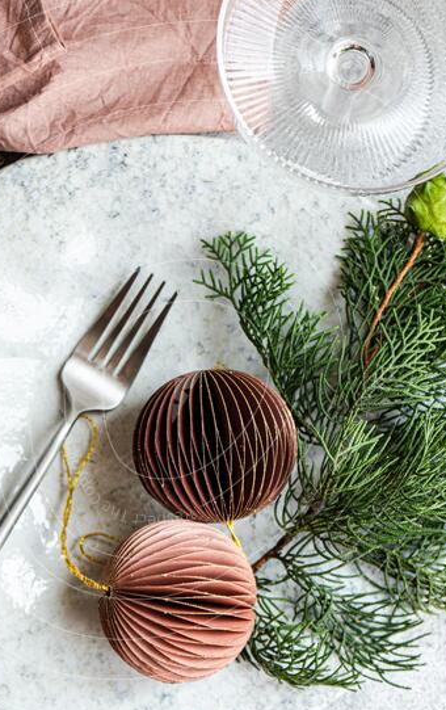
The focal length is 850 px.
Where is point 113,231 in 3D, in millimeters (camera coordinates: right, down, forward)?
(-48, -54, 378)

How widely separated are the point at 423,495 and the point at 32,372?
0.57 ft

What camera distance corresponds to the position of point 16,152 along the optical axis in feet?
1.26

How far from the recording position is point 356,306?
1.24 feet

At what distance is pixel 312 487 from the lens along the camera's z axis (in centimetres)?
36

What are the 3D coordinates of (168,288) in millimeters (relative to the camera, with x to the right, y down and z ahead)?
(-24, -29, 380)

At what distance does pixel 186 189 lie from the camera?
384mm

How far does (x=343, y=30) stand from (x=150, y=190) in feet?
0.37

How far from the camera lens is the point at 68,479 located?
0.36m

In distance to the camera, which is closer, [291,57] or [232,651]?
[232,651]

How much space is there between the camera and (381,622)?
0.37m

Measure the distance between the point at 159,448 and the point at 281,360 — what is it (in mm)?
68

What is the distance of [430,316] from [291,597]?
0.14 metres

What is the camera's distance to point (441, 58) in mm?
395

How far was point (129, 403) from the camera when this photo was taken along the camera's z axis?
1.22ft

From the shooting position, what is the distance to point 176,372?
38 cm

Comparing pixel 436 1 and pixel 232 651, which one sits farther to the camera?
pixel 436 1

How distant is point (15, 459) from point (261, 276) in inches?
5.2

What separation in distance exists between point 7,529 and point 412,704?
21 cm

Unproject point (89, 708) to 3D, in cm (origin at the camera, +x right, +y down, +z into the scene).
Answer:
(-6, 15, 36)
